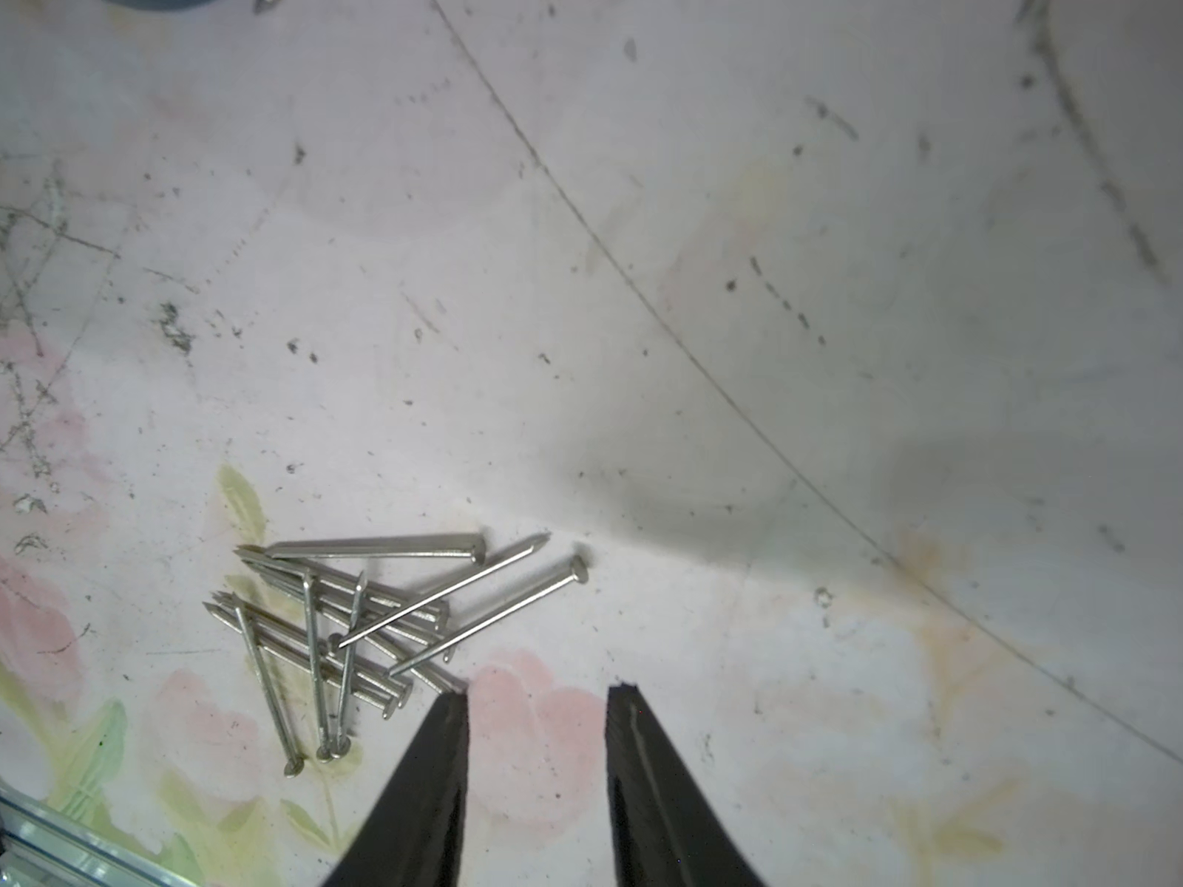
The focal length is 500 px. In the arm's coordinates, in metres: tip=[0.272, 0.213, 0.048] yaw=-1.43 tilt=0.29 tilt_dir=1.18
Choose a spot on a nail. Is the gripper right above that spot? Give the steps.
Nail: pixel (517, 552)
Where the gripper would land: (572, 590)
Gap right in the picture ≈ -0.015 m
Gap up in the picture ≈ 0.009 m
Picture right, in the arm's axes = (cos(yaw), sin(yaw)) = (cos(-1.43), sin(-1.43)) = (0.140, -0.990)
Picture up, in the arm's axes = (-sin(yaw), cos(yaw)) = (0.990, 0.140)
Move = gap right × picture right + gap up × picture up = -0.015 × (0.140, -0.990) + 0.009 × (0.990, 0.140) = (0.007, 0.016) m
New position = tip + move = (0.272, 0.213) + (0.007, 0.016) = (0.279, 0.229) m
Length of the move = √(0.007² + 0.016²) = 0.017 m
Lined up (within 0.02 m)? 0.017 < 0.02, so yes
